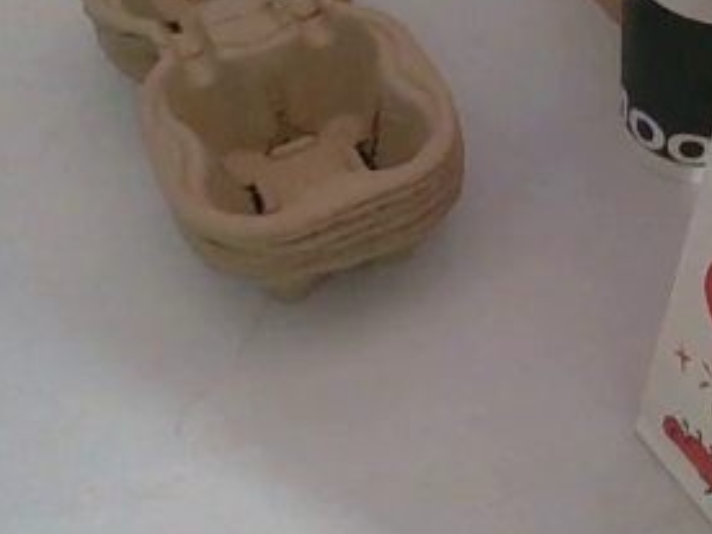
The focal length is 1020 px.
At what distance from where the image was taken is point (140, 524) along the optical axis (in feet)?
1.155

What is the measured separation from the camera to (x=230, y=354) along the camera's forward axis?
39.0 centimetres

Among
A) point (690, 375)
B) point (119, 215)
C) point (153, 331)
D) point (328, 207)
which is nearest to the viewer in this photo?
point (690, 375)

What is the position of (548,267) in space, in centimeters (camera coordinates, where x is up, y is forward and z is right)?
(0.0, 39.7, 7.6)

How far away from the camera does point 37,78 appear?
0.495m

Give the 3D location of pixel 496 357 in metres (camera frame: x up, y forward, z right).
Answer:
(-0.034, 0.375, 0.053)

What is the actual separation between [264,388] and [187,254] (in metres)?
0.074

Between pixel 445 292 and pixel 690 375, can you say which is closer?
pixel 690 375

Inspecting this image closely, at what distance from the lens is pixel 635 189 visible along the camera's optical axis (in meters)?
0.415

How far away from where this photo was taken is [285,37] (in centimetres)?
39.5

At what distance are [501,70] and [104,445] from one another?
0.239 metres

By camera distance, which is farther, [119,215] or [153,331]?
[119,215]

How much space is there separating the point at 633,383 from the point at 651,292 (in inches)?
1.63

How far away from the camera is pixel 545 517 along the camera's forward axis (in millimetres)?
335

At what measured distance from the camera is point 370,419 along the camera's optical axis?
36.6 cm

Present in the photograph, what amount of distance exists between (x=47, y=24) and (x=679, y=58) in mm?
312

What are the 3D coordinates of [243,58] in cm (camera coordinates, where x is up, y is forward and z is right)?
(7.8, 39.1, -4.1)

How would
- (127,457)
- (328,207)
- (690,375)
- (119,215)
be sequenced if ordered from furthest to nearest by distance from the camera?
(119,215) > (127,457) > (328,207) > (690,375)

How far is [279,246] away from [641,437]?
0.463 ft

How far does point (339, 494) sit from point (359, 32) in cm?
17.3

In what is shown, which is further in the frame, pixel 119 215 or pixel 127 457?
pixel 119 215

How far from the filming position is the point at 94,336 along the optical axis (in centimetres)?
40.2

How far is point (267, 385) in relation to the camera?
0.379 metres
